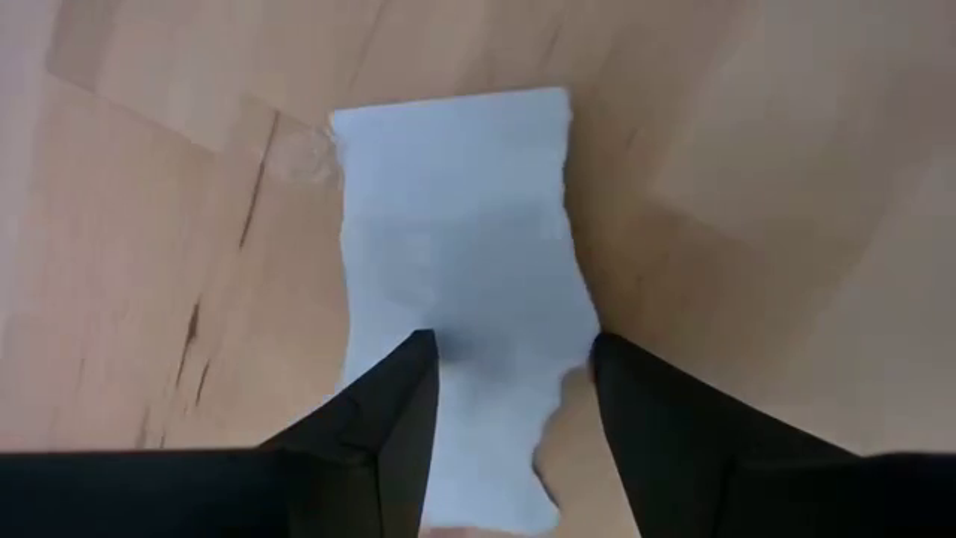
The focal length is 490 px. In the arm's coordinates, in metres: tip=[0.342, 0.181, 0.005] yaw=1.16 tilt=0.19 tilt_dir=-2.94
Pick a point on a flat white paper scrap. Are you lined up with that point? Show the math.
Flat white paper scrap: at (465, 284)
Going straight down, the gripper lands at: (526, 358)
Gap right in the picture ≈ -0.013 m
Gap up in the picture ≈ 0.017 m
Picture right, in the arm's axes = (cos(yaw), sin(yaw)) = (cos(1.16), sin(1.16)) = (0.399, 0.917)
Picture up, in the arm's axes = (-sin(yaw), cos(yaw)) = (-0.917, 0.399)
Move = gap right × picture right + gap up × picture up = -0.013 × (0.399, 0.917) + 0.017 × (-0.917, 0.399) = (-0.021, -0.005) m
New position = tip + move = (0.342, 0.181) + (-0.021, -0.005) = (0.321, 0.176) m
Distance to move = √((-0.021)² + (-0.005)²) = 0.022 m
Lined up (within 0.02 m)? 0.022 ≥ 0.02, so no
